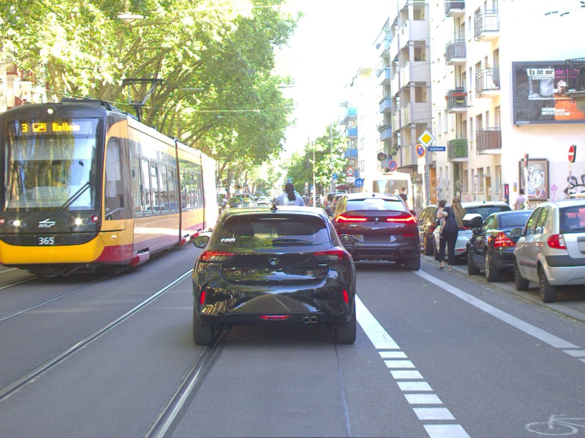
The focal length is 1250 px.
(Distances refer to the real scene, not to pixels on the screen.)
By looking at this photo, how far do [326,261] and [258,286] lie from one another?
2.39ft

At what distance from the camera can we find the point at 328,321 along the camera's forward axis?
1252 centimetres

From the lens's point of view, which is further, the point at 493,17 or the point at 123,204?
the point at 493,17

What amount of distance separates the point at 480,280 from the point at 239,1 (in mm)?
33968

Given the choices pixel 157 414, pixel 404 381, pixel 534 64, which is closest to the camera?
pixel 157 414

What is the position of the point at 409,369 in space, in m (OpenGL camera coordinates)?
(1.06, -1.35, -11.31)

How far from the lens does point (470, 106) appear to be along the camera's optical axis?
68311 mm

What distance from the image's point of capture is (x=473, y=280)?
2381 centimetres

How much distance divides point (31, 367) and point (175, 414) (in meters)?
3.17

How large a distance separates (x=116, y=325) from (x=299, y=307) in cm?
397

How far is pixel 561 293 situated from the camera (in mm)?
18130

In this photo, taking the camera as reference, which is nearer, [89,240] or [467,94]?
[89,240]

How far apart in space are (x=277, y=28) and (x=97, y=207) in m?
46.0

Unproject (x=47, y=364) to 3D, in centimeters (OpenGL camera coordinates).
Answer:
(-229, -135, -1174)

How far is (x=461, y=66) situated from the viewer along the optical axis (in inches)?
2888

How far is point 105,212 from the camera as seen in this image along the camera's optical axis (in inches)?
941

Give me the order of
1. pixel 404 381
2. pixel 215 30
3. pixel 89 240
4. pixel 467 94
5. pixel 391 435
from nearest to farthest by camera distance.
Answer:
pixel 391 435
pixel 404 381
pixel 89 240
pixel 215 30
pixel 467 94

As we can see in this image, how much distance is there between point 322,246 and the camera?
1245 cm

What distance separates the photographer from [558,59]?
55.2 meters

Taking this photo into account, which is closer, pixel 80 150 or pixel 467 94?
pixel 80 150

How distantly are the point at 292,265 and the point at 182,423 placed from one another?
157 inches

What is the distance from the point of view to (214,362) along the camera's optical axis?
1209cm

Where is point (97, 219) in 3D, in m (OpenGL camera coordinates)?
(-3.68, -0.02, -23.72)
